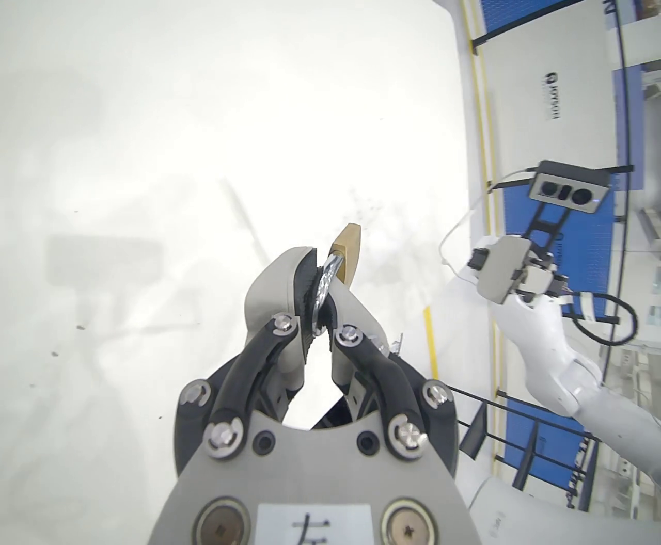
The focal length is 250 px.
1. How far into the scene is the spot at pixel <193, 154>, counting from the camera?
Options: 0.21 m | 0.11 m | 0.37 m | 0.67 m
0.21 m
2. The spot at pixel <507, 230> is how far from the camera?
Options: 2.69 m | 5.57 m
2.69 m
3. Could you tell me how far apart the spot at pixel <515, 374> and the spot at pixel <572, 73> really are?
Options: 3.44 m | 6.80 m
3.44 m
